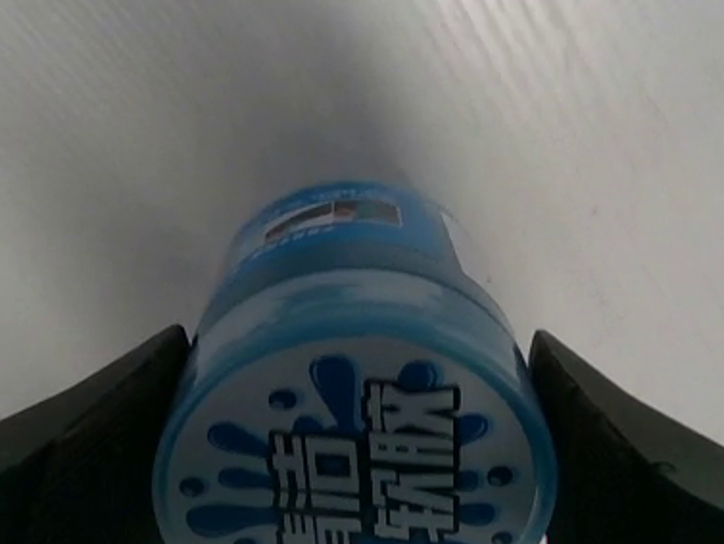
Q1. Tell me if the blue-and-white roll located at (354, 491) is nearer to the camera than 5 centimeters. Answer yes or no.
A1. No

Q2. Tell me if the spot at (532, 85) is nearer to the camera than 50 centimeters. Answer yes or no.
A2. Yes

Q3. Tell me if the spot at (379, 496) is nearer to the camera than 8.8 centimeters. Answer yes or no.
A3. No

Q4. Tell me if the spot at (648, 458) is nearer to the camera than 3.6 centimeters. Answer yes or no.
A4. No

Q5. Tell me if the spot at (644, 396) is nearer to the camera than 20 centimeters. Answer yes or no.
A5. No

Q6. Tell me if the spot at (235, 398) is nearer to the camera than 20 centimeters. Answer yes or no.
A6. Yes

